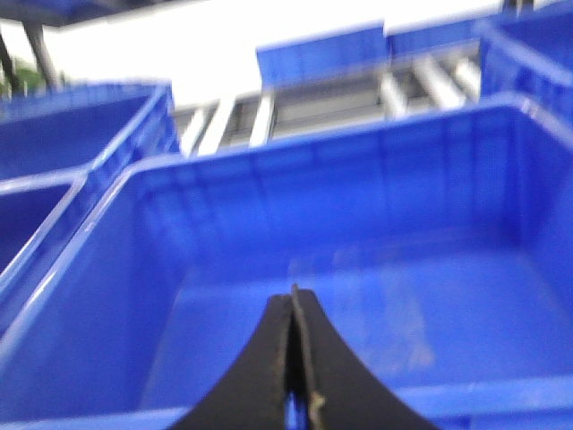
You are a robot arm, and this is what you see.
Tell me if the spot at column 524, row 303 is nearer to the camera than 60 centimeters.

yep

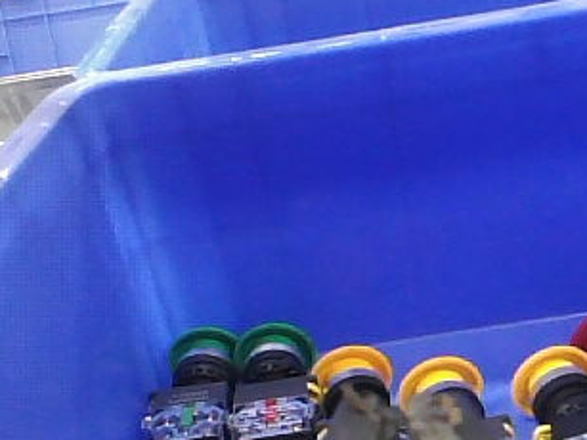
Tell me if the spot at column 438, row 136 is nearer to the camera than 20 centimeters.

nope

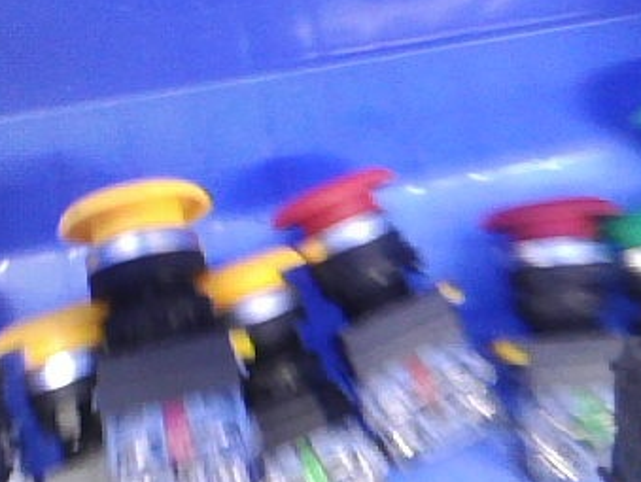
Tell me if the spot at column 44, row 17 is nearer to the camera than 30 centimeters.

yep

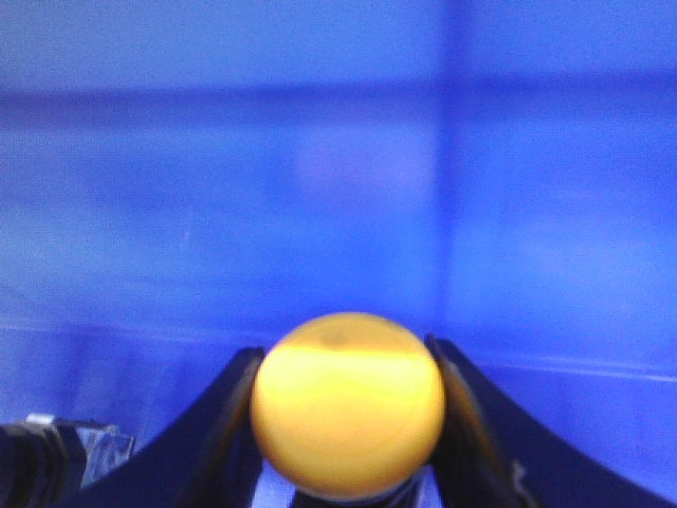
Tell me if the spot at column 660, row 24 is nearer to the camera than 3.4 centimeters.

nope

